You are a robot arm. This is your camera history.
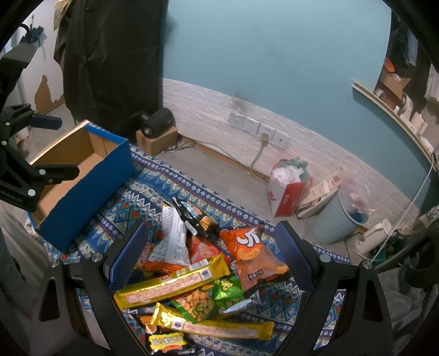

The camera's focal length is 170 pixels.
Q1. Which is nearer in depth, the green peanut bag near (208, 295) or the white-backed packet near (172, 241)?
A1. green peanut bag

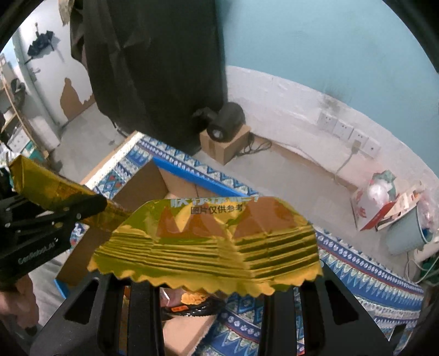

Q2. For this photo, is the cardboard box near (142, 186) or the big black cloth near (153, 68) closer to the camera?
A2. cardboard box

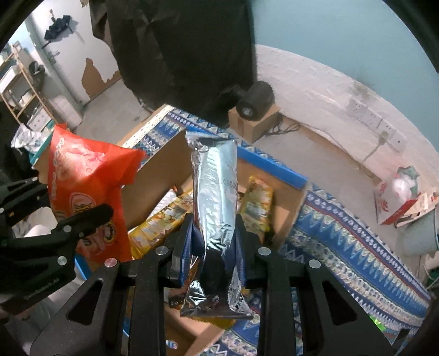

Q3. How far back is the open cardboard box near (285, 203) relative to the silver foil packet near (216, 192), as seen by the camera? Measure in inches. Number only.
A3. 6.0

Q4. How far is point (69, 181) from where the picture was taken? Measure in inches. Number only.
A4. 3.6

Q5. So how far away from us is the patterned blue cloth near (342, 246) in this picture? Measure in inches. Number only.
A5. 8.3

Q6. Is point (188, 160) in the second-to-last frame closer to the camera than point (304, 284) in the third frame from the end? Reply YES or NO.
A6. NO

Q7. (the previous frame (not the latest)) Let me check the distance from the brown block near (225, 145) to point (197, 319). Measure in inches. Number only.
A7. 28.0

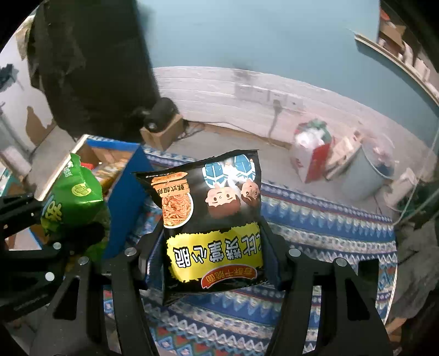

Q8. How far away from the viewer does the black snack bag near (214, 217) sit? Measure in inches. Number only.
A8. 3.7

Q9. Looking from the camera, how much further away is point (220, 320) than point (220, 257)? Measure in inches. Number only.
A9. 5.1

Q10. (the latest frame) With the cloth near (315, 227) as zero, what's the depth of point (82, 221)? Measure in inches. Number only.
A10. -7.8

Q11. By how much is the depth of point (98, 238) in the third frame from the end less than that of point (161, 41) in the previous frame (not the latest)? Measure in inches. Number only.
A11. 5.6

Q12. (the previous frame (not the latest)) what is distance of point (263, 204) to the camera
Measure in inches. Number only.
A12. 8.2

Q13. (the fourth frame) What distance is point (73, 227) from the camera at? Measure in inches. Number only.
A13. 3.6

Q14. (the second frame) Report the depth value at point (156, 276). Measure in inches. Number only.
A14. 2.2

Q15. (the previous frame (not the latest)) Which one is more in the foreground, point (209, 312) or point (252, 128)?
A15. point (209, 312)

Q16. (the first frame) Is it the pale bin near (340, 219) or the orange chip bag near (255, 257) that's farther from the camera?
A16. pale bin

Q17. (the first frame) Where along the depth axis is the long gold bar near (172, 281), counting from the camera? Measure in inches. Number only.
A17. 8.9

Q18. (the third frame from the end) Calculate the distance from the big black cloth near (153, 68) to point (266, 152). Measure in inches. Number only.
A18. 27.3

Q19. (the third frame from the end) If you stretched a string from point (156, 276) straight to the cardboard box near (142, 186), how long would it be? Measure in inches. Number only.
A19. 10.5

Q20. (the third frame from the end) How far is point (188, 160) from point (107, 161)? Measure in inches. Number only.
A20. 10.2

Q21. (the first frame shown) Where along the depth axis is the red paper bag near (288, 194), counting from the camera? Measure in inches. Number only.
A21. 27.2

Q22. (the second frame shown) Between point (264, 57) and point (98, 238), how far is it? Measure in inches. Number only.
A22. 32.1

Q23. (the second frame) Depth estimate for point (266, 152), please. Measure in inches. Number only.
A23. 35.1

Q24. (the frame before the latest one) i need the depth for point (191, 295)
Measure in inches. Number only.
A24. 3.5

